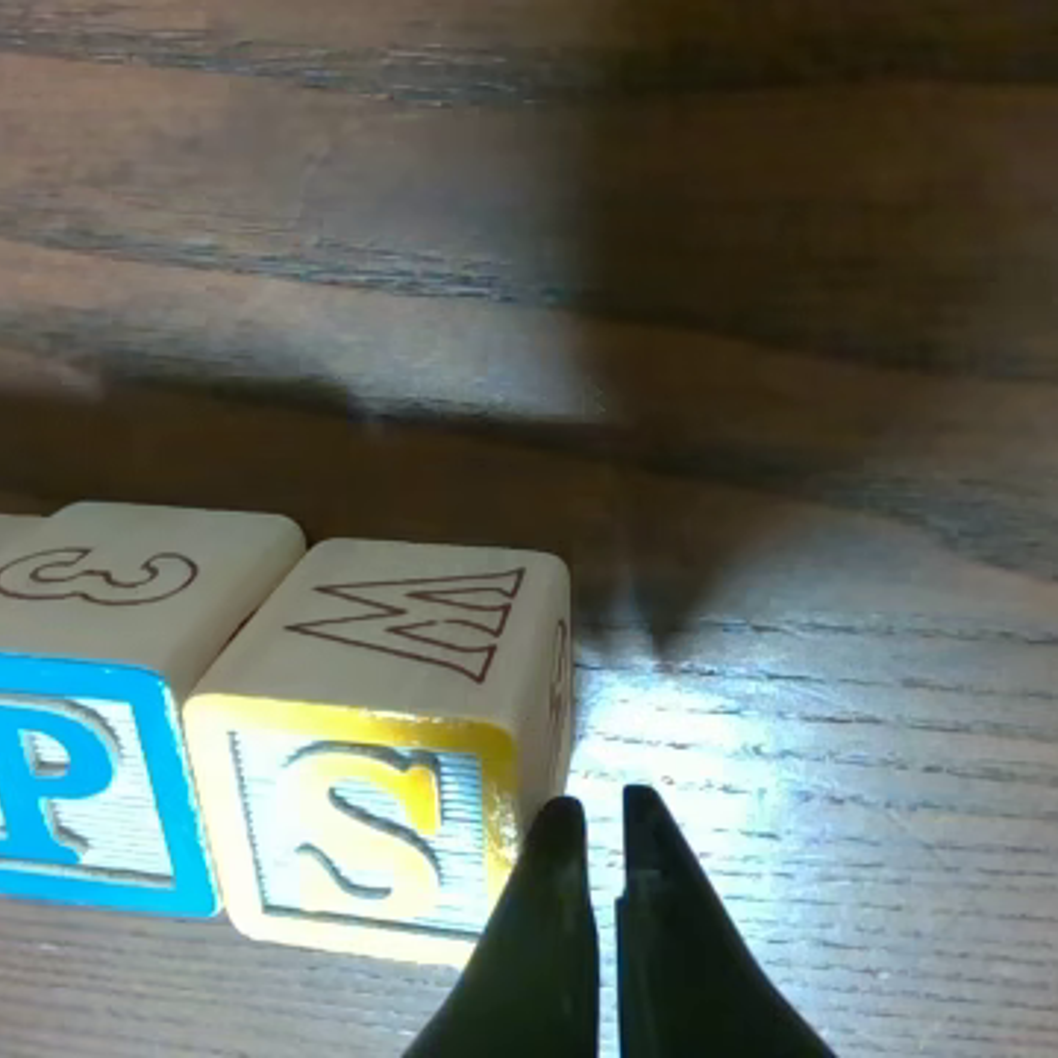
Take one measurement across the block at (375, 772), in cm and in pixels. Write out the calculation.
Physical span ≈ 4.1 cm
Edges: (365, 949), (389, 544)
Span in pixels = √((389 - 365)² + (949 - 544)²) = 406 px
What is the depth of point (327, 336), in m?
0.10
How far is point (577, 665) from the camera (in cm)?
11.0
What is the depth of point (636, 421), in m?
0.10
